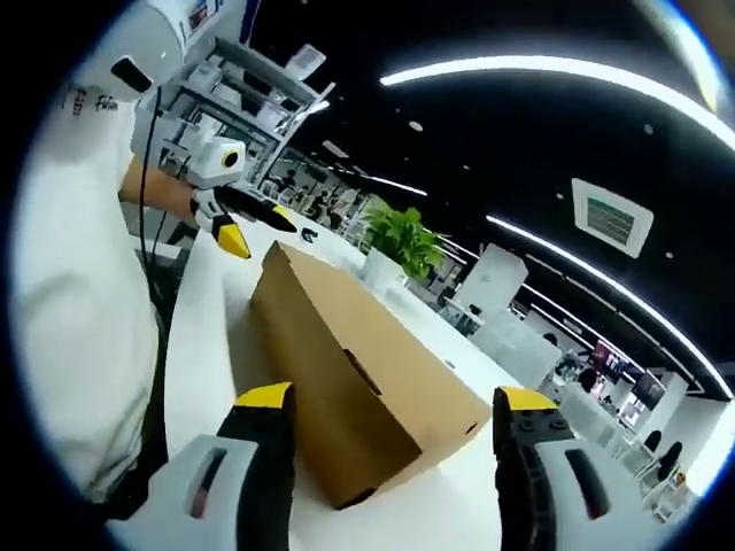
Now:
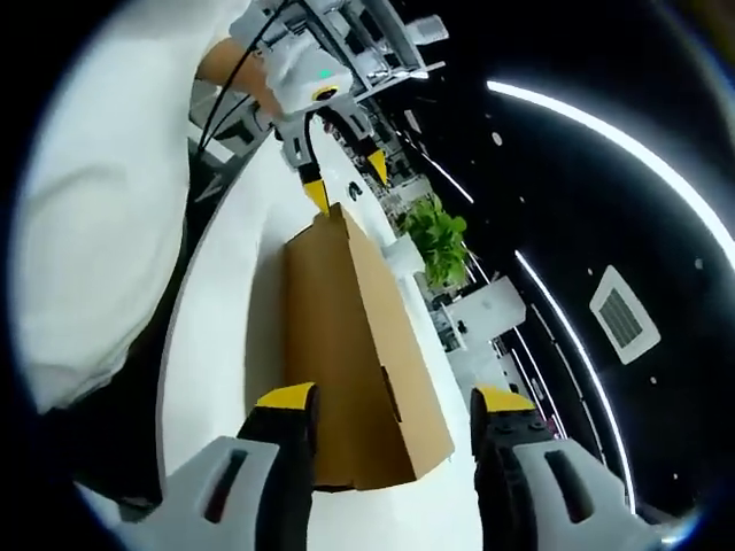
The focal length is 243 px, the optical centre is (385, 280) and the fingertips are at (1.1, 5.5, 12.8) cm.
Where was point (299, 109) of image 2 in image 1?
[213, 176]
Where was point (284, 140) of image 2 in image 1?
[200, 207]
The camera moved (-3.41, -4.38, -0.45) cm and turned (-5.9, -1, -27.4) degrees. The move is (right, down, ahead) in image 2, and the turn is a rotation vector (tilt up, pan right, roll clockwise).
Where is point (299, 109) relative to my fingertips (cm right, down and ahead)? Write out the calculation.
In image 1: (213, 176)
Lens distortion: too large to triangulate
Estimated depth ≈ 18.4 cm
Right of the camera ≈ -8.6 cm
Down from the camera ≈ -16.9 cm
From the fingertips = (right, down, depth) − fingertips = (-8.6, -16.9, 18.4) − (1.1, 5.5, 12.8) = (-9.7, -22.4, 5.6) cm
If I closed now, would that point be between the fingertips? no
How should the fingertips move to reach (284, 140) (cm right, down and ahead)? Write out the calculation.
In image 1: (200, 207)
Lens distortion: too large to triangulate
Estimated depth ≈ 21.3 cm
Right of the camera ≈ -11.0 cm
Down from the camera ≈ -15.1 cm
From the fingertips = (right, down, depth) − fingertips = (-11.0, -15.1, 21.3) − (1.1, 5.5, 12.8) = (-12.1, -20.6, 8.5) cm
If I closed now, would that point be between the fingertips? no
